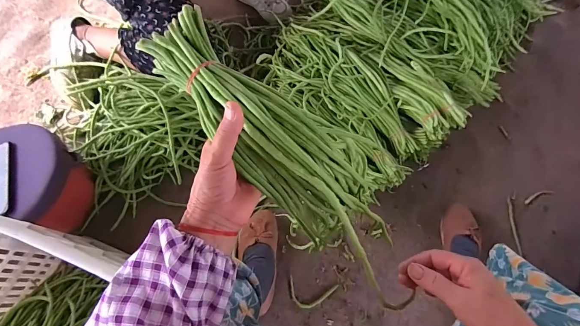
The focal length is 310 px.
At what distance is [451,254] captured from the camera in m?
0.342

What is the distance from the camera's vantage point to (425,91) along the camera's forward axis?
744mm

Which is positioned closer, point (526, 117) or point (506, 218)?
point (506, 218)

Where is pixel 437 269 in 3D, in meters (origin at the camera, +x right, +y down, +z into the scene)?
(0.169, 0.122, 0.348)

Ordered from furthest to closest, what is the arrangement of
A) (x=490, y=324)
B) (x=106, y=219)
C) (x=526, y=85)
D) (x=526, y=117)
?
(x=526, y=85) > (x=526, y=117) > (x=106, y=219) > (x=490, y=324)

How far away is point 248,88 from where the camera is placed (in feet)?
1.008

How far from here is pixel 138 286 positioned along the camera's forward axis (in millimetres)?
266

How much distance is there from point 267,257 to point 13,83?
2.919ft

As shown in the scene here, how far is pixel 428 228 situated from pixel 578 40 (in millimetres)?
959

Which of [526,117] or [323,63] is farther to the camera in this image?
[526,117]

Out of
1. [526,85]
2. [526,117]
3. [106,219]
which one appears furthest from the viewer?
[526,85]

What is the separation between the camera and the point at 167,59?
0.322 meters

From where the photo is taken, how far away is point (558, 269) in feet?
2.396

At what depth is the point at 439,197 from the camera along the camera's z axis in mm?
796

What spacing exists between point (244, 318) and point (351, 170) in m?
0.213

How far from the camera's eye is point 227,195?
0.291 meters

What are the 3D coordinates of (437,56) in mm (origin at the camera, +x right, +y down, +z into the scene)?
(393, -283, 808)

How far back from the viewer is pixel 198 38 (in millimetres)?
327

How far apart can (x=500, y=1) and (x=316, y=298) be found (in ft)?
3.042

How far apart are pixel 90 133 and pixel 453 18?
3.225 ft

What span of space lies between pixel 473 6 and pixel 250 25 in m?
0.630

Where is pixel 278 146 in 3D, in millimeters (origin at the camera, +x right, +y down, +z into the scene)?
(-11, -16, 303)

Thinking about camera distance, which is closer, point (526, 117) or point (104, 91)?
point (104, 91)
